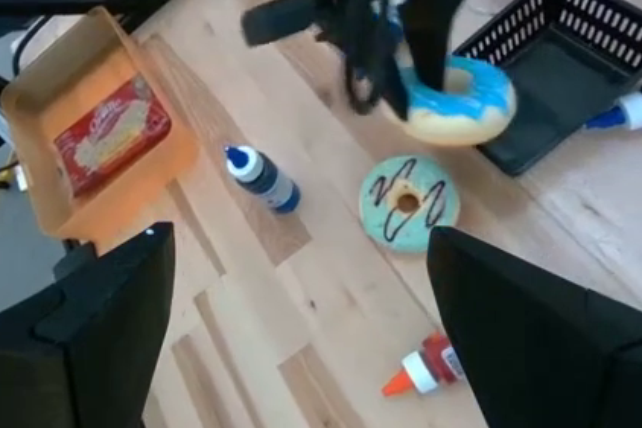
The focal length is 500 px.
Looking at the front of a transparency of this image, is the donut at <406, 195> on the left or right of the small blue-and-white bottle at <251, 168>?
Answer: Right.
Which side of the donut is the midpoint between the small blue-and-white bottle at <251, 168> and the donut, right or left?
Answer: Left.
A puck slides from the black basket at <572, 41> horizontally toward the left border of the image. Will it go over the image's central vertical line?
Answer: Yes.
